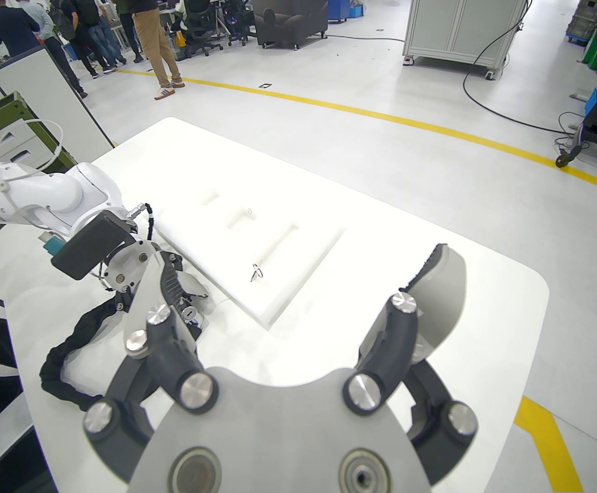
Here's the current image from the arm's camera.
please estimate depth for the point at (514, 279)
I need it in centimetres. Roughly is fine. 28 cm
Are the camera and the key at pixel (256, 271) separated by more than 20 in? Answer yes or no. No
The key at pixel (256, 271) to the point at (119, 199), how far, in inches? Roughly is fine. 10 in
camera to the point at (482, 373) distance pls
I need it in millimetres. 232 mm
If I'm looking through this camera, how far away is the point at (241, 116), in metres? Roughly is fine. 2.08 m
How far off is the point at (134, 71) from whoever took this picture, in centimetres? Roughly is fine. 381 cm
